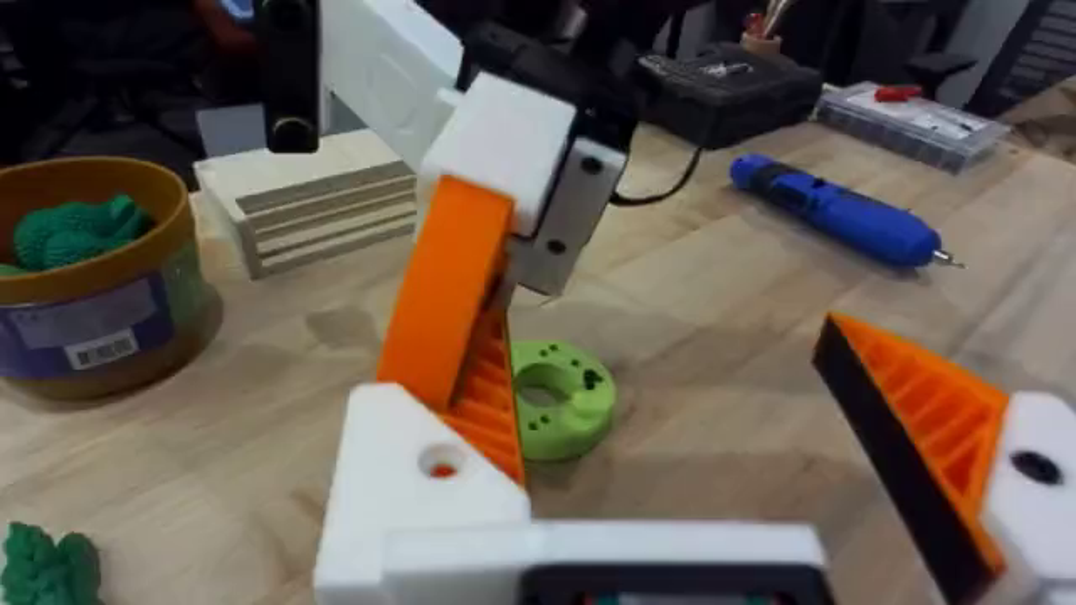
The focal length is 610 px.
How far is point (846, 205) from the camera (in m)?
0.555
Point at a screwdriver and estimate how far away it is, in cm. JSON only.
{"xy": [876, 227], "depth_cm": 53.4}
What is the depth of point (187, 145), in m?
2.301
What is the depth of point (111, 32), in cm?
200.3
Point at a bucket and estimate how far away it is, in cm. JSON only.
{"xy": [103, 316], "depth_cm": 33.1}
